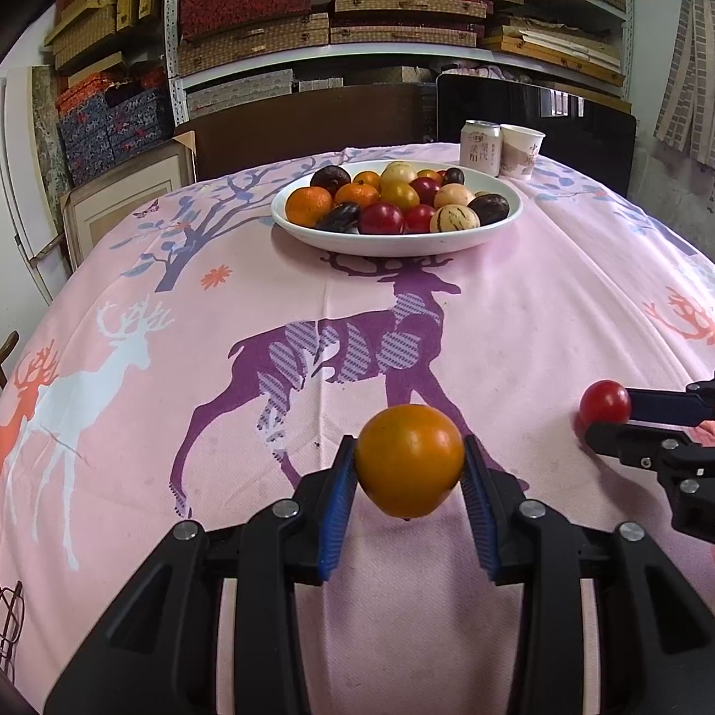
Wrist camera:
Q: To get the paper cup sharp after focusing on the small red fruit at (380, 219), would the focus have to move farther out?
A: Yes
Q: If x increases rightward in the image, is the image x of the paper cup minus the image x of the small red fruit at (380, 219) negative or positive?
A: Positive
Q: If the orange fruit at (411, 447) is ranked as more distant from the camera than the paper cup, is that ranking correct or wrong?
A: Wrong
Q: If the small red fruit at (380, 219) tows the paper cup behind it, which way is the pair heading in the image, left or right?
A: Left
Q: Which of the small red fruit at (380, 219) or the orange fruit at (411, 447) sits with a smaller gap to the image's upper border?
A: The small red fruit
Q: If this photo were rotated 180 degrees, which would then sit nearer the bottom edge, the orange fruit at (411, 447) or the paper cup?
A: The paper cup
